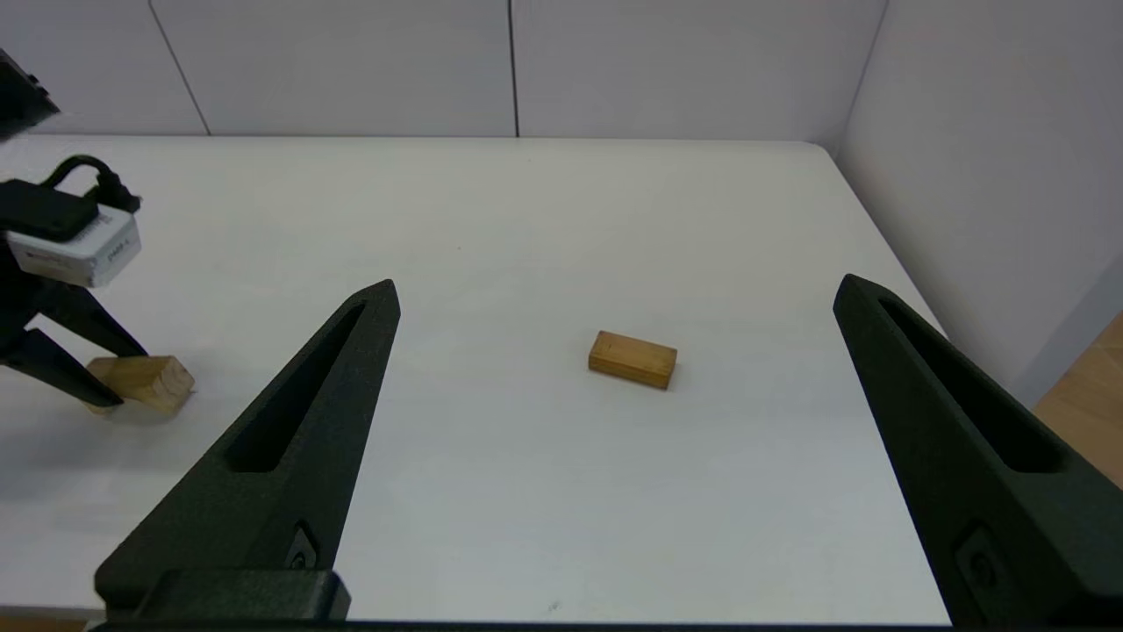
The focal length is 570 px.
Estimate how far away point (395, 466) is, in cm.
33.2
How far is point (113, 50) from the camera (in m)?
0.614
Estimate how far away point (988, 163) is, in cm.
41.1
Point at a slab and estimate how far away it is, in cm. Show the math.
Position in the image: (633, 360)
Edge pixels: (591, 348), (673, 370)
Size in the image = √((673 − 591)² + (370 − 348)²) = 85 px
Real size ≈ 5.6 cm
Distance = focal length × real size ÷ size in the image = 570 × 5.6 ÷ 85 = 37.6 cm
